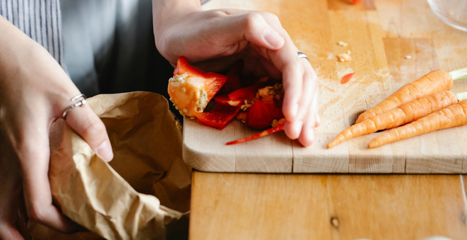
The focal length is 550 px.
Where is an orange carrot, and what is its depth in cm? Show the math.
Position in the image: (398, 115)
Edges: (327, 144), (466, 98)
Span in the image = √((466 - 327)² + (144 - 98)²) = 146 px
Physical span ≈ 12.6 cm
Depth = focal length × physical span / span in the image = 550 × 12.6 / 146 = 47.5 cm
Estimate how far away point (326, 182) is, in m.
0.44
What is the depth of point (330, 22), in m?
0.60
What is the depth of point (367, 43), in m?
0.57
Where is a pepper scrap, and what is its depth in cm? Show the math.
Position in the image: (258, 134)
Edges: (225, 144), (283, 126)
Span in the image = √((283 - 225)² + (144 - 126)²) = 61 px
Physical span ≈ 4.9 cm
Depth = focal length × physical span / span in the image = 550 × 4.9 / 61 = 44.2 cm
